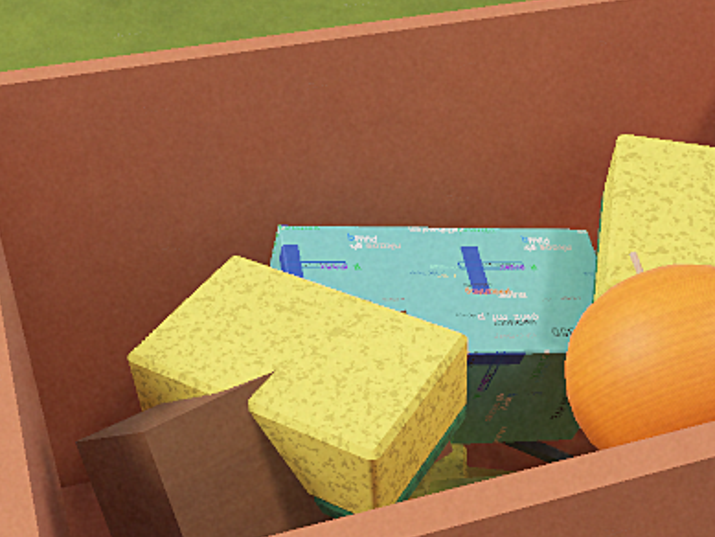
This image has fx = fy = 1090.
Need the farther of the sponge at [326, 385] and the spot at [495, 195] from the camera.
The spot at [495, 195].
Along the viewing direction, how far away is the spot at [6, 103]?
16.4 inches.
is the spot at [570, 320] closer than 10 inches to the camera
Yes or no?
No.
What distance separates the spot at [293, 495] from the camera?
12.9 inches.
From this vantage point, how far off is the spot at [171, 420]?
11.9 inches.
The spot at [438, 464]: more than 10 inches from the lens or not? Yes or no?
Yes.
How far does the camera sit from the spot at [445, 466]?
17.7 inches.
